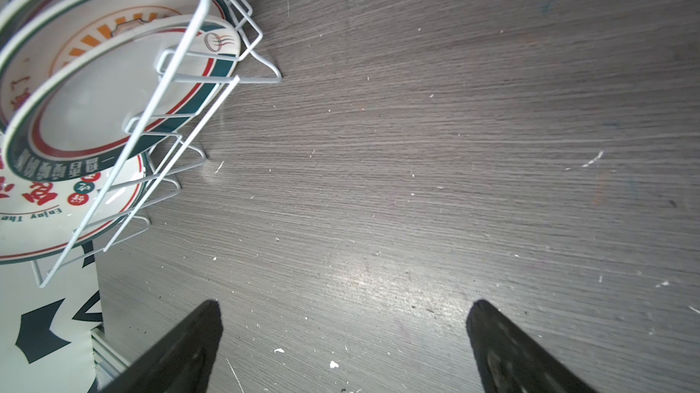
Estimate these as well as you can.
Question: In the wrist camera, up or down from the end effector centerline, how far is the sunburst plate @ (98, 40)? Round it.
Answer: Nudge it 8 cm up.

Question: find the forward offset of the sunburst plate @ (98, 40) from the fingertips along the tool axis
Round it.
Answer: Around 10 cm to go.

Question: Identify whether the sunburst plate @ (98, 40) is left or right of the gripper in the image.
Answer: Looks like left.

